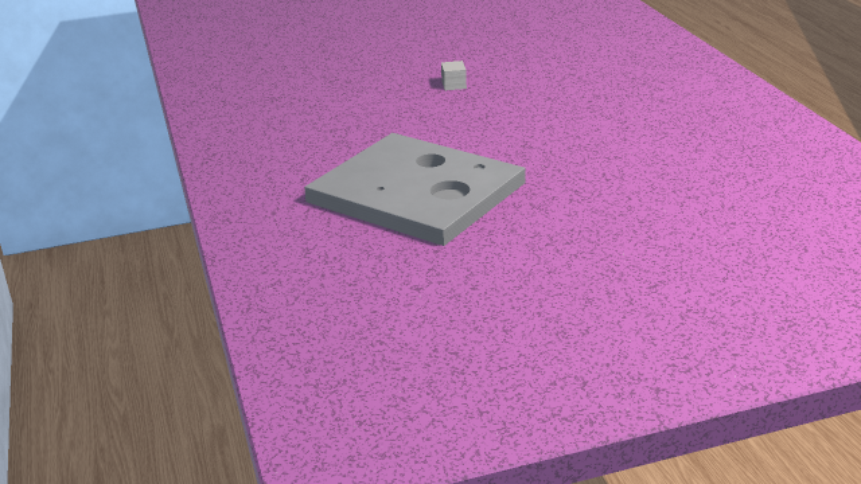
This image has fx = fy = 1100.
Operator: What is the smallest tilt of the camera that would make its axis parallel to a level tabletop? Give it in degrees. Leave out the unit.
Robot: 30
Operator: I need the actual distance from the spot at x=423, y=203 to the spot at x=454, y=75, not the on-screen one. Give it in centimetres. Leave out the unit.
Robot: 29.6
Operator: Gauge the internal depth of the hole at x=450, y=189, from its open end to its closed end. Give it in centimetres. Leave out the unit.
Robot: 0.9
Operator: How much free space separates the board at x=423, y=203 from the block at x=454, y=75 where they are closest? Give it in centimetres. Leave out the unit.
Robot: 15.1
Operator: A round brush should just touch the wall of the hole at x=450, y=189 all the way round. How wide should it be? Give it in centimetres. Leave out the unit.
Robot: 3.6
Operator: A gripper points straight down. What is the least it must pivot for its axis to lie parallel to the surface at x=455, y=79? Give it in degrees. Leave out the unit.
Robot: 0
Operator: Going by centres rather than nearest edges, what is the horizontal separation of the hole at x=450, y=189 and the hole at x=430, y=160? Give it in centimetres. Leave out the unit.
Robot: 6.3
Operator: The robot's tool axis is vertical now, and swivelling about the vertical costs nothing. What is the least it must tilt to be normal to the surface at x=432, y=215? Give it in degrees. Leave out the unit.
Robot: 0
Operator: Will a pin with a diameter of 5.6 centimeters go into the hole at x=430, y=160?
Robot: no
